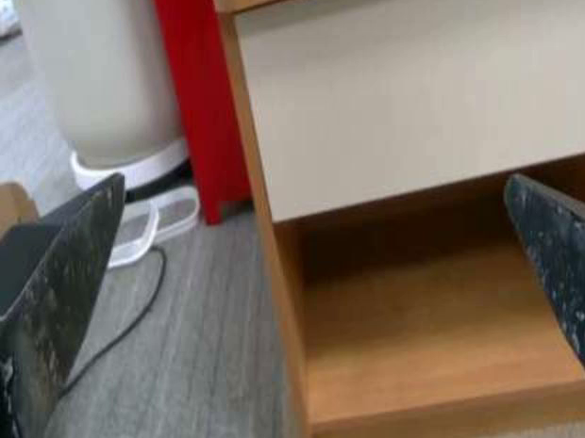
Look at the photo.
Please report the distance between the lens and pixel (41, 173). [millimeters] 1395 millimeters
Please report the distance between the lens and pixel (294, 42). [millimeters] 354 millimeters
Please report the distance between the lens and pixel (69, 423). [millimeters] 694 millimeters
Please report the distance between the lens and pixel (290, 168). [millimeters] 402 millimeters
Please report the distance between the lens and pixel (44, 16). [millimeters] 893 millimeters
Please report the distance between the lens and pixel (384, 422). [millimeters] 530 millimeters
